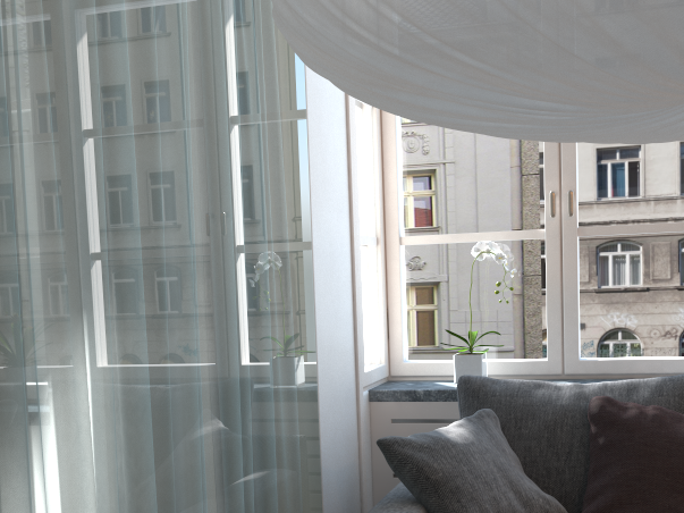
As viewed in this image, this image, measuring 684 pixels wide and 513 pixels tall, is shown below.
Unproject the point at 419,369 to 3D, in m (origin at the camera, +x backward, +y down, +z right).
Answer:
(-4.01, 0.45, 0.31)

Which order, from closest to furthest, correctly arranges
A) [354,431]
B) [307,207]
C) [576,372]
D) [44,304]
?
1. [44,304]
2. [307,207]
3. [354,431]
4. [576,372]

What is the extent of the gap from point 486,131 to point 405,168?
2438 inches

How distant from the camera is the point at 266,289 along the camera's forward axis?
273 centimetres

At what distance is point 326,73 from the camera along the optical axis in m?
1.60

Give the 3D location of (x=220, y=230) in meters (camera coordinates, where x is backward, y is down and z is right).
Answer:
(-2.45, -0.06, -0.29)

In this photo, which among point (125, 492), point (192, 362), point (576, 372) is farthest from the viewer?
point (576, 372)

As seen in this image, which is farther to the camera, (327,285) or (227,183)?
(327,285)

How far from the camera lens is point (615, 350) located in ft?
190

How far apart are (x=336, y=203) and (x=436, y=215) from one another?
5934 centimetres

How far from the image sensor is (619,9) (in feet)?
3.53

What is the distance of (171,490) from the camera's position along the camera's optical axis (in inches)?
82.8

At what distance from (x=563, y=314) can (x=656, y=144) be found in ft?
185

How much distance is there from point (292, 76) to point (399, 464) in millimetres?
1188

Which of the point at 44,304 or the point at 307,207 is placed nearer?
the point at 44,304

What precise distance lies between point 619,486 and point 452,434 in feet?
1.71

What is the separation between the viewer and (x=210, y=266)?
93.5 inches

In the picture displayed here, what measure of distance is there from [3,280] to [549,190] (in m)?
2.67

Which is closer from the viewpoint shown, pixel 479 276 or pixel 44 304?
pixel 44 304

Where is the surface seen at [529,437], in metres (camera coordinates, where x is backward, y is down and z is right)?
(-3.20, 0.58, 0.60)

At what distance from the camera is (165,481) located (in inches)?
81.7

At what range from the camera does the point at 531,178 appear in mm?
59945

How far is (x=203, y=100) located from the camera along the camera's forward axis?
2.39 m
